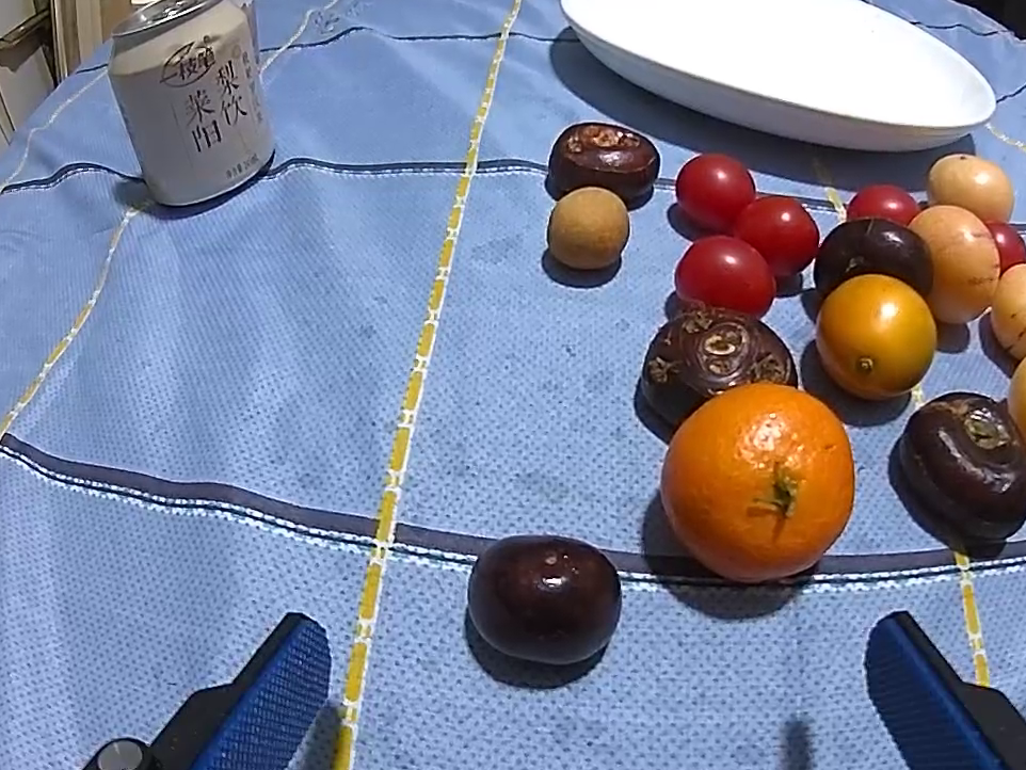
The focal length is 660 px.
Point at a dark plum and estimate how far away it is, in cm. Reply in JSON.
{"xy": [545, 596], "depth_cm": 12.8}
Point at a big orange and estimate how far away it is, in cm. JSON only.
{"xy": [756, 483], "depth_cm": 13.3}
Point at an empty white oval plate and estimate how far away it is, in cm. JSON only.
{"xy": [778, 54], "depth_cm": 35.0}
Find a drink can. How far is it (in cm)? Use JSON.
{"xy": [189, 98], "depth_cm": 20.1}
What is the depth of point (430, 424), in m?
0.18
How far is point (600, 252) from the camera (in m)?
0.21
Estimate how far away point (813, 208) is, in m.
0.26
